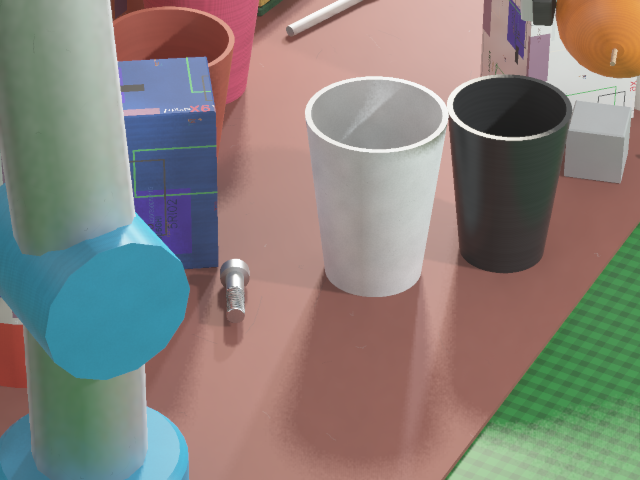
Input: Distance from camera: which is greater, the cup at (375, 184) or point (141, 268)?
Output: The farther one is the cup at (375, 184).
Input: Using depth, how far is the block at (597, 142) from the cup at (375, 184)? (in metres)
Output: Approximately 0.18 m.
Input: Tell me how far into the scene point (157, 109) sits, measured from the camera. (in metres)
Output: 1.37 m, roughly.
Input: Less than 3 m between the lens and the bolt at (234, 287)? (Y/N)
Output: Y.
